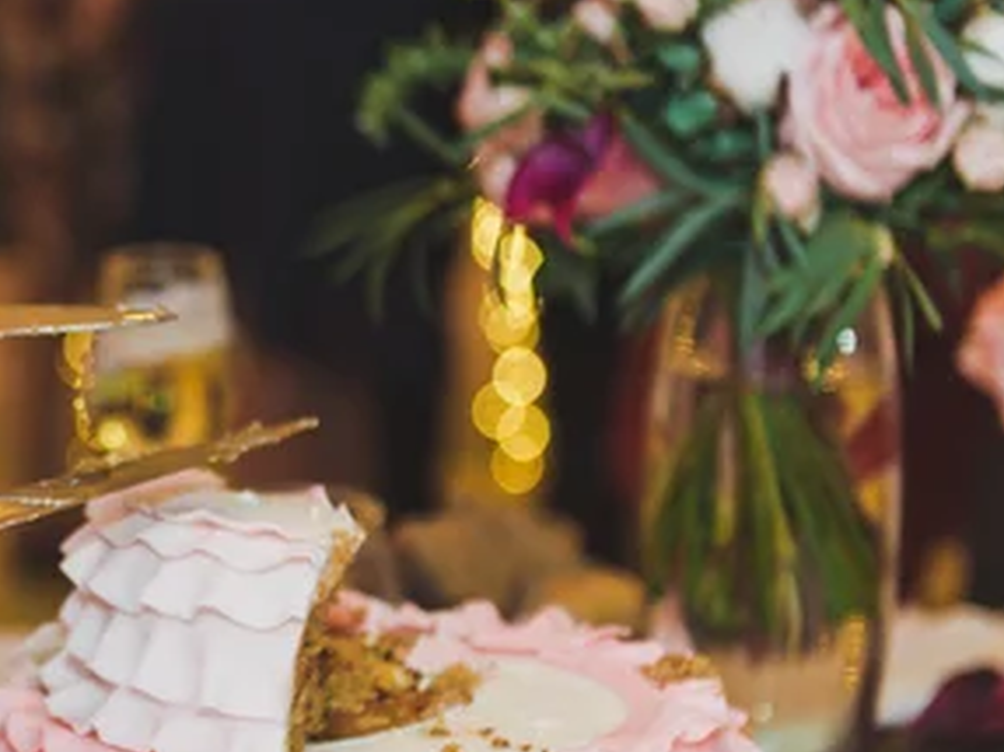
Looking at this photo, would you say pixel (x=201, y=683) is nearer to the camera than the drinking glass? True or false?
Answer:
true
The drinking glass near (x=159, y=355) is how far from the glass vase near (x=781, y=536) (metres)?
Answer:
approx 0.36 m
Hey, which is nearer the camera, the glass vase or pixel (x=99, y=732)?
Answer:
Pixel (x=99, y=732) sits closer.
